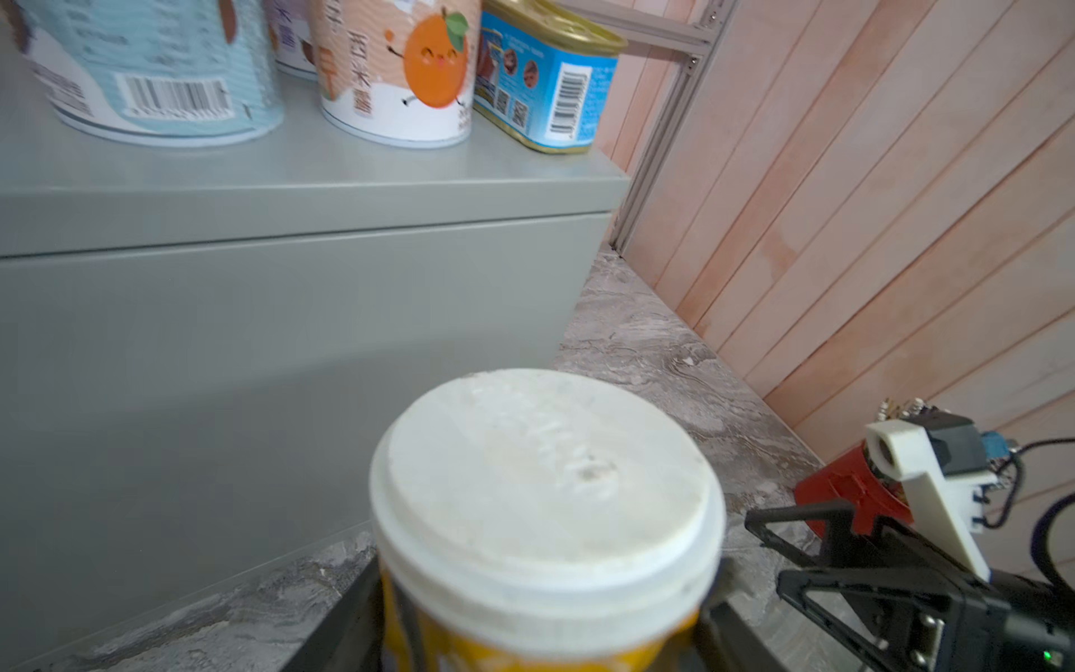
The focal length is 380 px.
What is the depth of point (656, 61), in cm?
64.9
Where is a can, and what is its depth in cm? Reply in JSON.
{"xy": [397, 50], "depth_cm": 15.0}
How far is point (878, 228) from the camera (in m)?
0.543
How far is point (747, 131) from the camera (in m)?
0.645
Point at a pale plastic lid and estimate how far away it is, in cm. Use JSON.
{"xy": [546, 495], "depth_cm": 6.1}
